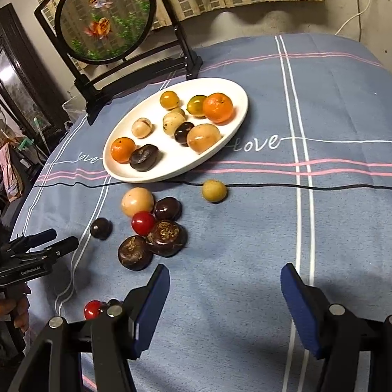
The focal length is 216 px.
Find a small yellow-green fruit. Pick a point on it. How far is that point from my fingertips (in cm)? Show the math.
Where the fingertips would meet: at (228, 272), depth ≈ 12.9 cm
Small yellow-green fruit: at (214, 190), depth ≈ 23.7 cm
Forward = object depth − fingertip depth = 23.7 − 12.9 = 10.8 cm
Right of the fingertips ≈ -1.4 cm
Down from the fingertips ≈ -6.1 cm
Distance = √(forward² + right² + down²) = √(10.8² + (-1.4)² + (-6.1)²) = 12.5 cm
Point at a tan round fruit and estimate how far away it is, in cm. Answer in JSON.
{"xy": [137, 201], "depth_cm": 25.4}
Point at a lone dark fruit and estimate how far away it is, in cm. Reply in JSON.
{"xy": [100, 228], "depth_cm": 26.6}
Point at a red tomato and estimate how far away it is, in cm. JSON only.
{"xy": [142, 223], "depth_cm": 23.7}
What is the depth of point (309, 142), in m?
0.24
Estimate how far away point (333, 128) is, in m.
0.24
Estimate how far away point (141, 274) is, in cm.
22.8
